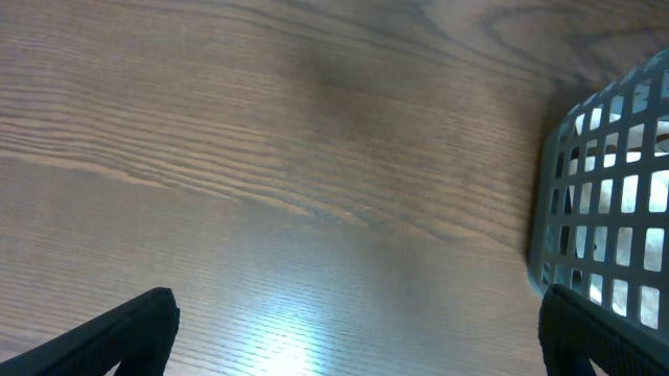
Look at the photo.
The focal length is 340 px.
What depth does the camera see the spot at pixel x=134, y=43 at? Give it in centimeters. Close to 37.7 cm.
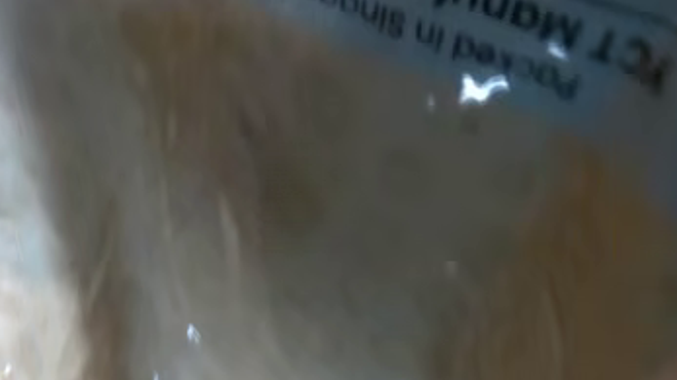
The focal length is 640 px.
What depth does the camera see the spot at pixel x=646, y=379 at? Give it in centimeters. Close to 12.0 cm.
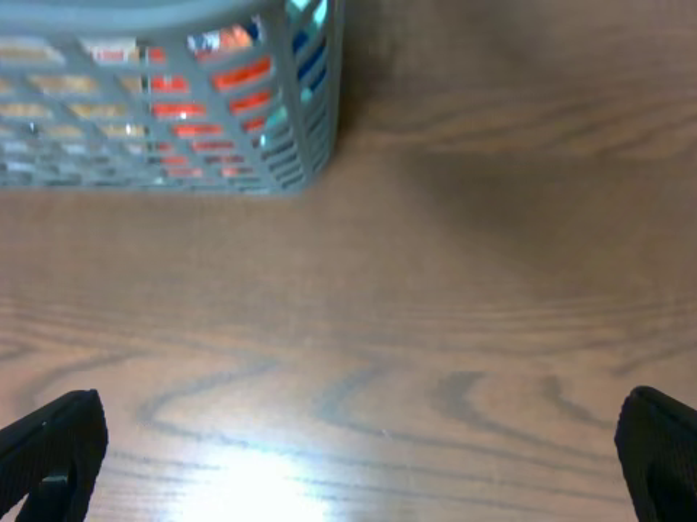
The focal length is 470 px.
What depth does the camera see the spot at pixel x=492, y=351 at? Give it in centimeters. Close to 35.7 cm.
